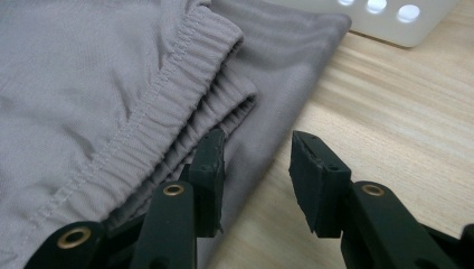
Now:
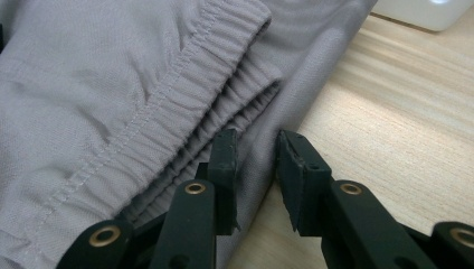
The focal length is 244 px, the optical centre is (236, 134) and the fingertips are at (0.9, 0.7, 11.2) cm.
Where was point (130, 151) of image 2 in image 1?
[110, 167]
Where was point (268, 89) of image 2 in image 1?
[244, 103]
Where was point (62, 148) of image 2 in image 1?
[49, 166]
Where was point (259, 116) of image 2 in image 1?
[236, 129]
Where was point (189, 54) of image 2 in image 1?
[167, 73]
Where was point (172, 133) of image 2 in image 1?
[150, 150]
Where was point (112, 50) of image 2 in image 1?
[97, 69]
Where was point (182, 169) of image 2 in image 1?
[162, 182]
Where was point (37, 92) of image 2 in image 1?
[24, 111]
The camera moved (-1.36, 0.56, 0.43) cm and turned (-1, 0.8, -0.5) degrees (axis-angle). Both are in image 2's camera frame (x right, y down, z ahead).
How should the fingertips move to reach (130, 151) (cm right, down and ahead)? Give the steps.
In image 1: (110, 167)
Lens distortion: small
Without the rotation = (110, 167) rotated by (1, -0.8, 0.5) degrees = (106, 162)
Disparity in x = 106 - 130 = -24 px
Pixels from centre = 106 - 236 = -130 px
Depth = (focal length · move right - pixels from centre · move ahead) / disparity = (244 · (-1.36) - (-130) · 0.43) / (-24) = (-331.84 - (-55.9)) / (-24) = -275.94 / (-24) = 11.5 cm
Right of the camera = (x - centre x) · depth / focal length = (130 - 236) · 11.5 / 244 = -5.0 cm
Down from the camera = (y - centre y) · depth / focal length = (151 - 134) · 11.5 / 244 = 0.8 cm
Offset = (right, down, depth) - fingertips = (-5.0, 0.8, 11.5) - (0.9, 0.7, 11.2) = (-5.9, 0.1, 0.3) cm
Between the fingers? no
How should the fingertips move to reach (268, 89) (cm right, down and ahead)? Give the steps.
In image 1: (244, 103)
Lens distortion: small
Without the rotation = (244, 103) rotated by (1, -0.8, 0.5) degrees = (241, 99)
Disparity in x = 241 - 268 = -27 px
Pixels from centre = 241 - 236 = 5 px
Depth = (focal length · move right - pixels from centre · move ahead) / disparity = (244 · (-1.36) - 5 · 0.43) / (-27) = (-331.84 - 2.15) / (-27) = -333.99 / (-27) = 12.4 cm
Right of the camera = (x - centre x) · depth / focal length = (268 - 236) · 12.4 / 244 = 1.6 cm
Down from the camera = (y - centre y) · depth / focal length = (89 - 134) · 12.4 / 244 = -2.3 cm
Offset = (right, down, depth) - fingertips = (1.6, -2.3, 12.4) - (0.9, 0.7, 11.2) = (0.7, -3.0, 1.2) cm
Between the fingers? no
